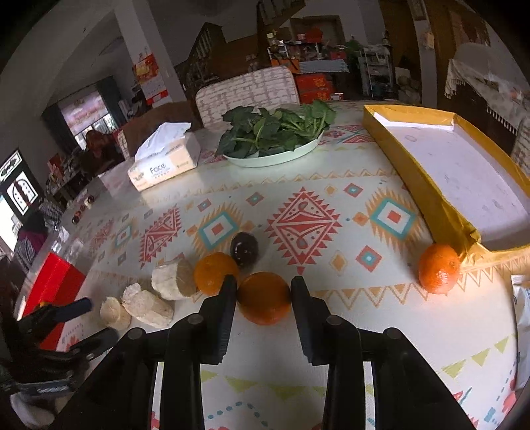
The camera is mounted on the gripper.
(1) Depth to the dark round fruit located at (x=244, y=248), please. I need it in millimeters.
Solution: 162 millimeters
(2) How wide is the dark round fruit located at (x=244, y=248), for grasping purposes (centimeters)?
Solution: 2.4 centimeters
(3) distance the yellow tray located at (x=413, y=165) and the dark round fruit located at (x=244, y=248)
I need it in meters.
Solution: 0.181 meters
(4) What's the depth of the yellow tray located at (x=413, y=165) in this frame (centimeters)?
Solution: 15.1 centimeters
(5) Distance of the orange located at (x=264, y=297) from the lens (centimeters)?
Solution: 10.9 centimeters
